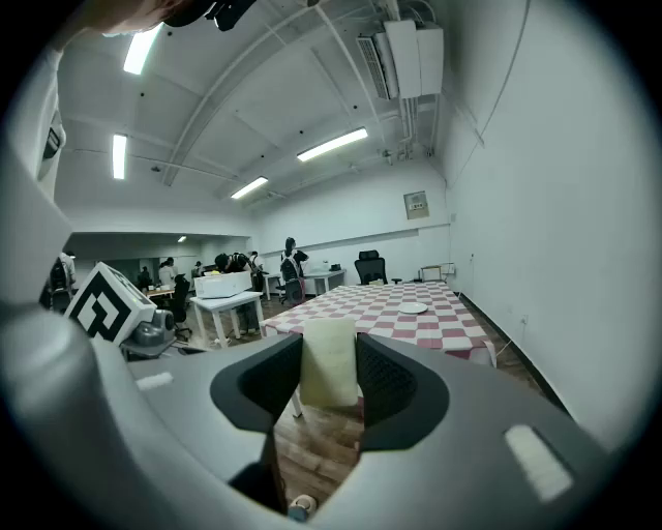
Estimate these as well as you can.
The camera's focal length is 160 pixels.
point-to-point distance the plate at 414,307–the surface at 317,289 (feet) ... 11.8
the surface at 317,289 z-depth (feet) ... 13.8
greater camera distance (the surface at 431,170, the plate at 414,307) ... surface at 431,170
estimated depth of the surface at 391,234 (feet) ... 10.7
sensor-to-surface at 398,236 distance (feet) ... 10.5
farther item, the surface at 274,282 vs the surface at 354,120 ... surface at 274,282
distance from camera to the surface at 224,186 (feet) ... 12.2
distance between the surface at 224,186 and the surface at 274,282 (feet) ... 10.8
